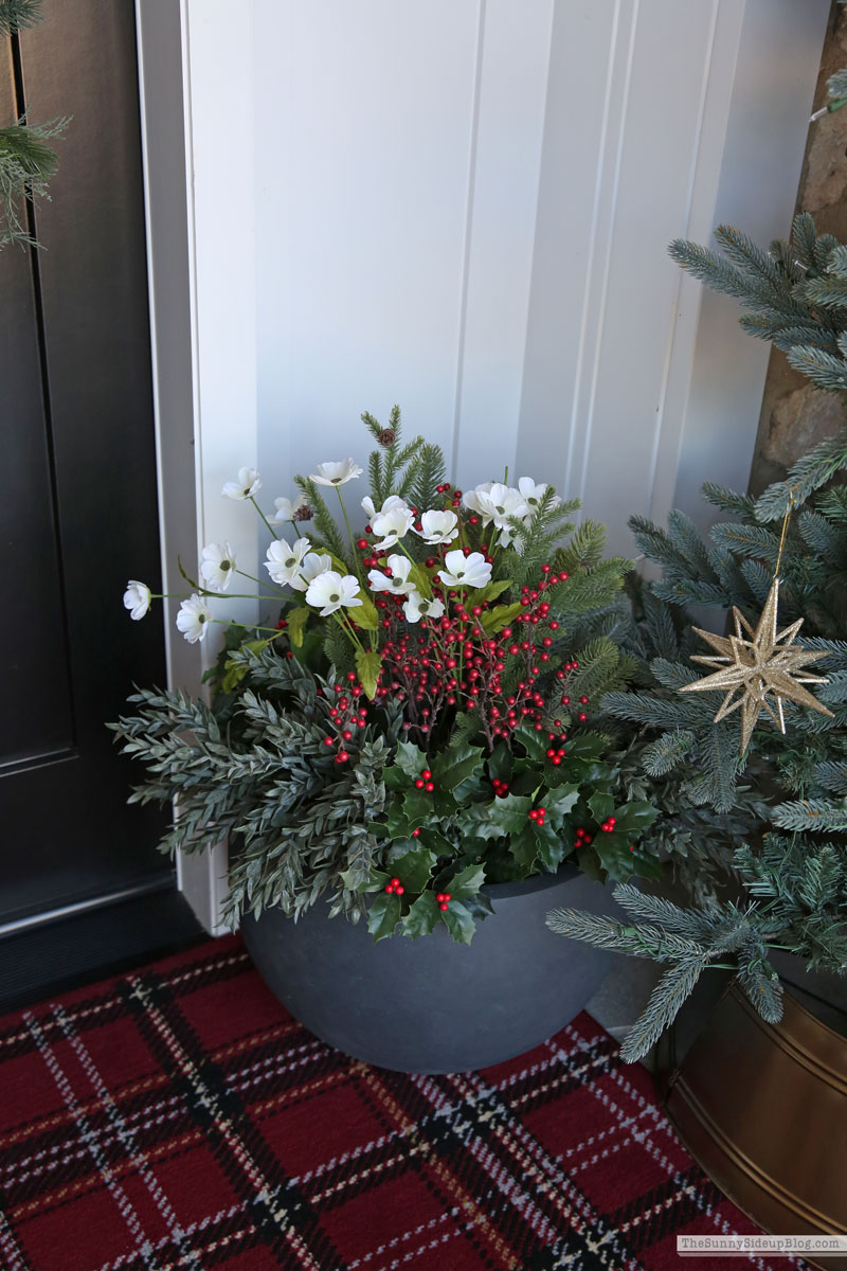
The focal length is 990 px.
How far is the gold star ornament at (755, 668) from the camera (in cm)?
108.0
